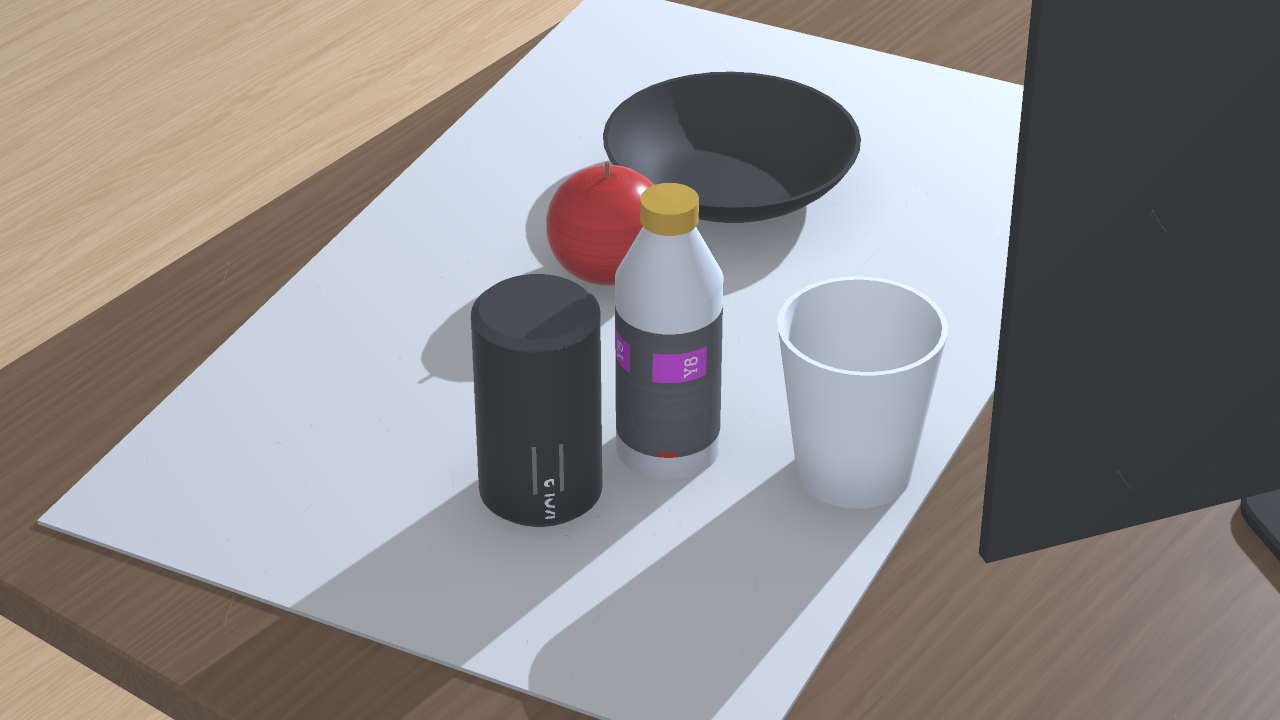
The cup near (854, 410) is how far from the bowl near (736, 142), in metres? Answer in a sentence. The direct distance between the bowl near (736, 142) and the cup near (854, 410) works out to 0.4 metres.
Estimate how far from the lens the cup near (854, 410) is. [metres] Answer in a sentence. The camera sees the cup near (854, 410) at a depth of 1.4 metres.
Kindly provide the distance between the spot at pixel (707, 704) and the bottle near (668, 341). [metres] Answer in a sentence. The spot at pixel (707, 704) and the bottle near (668, 341) sit about 0.2 metres from each other.
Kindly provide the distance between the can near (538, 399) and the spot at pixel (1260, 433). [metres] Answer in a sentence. The actual distance between the can near (538, 399) and the spot at pixel (1260, 433) is close to 0.4 metres.
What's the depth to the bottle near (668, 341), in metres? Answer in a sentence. The camera is separated from the bottle near (668, 341) by 1.4 metres.
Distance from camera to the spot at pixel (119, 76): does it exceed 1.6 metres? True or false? True.
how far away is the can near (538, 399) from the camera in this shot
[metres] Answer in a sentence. The distance from the camera to the can near (538, 399) is 1.4 metres.
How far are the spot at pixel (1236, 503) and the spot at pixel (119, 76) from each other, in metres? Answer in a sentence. The distance from the spot at pixel (1236, 503) to the spot at pixel (119, 76) is 2.0 metres.
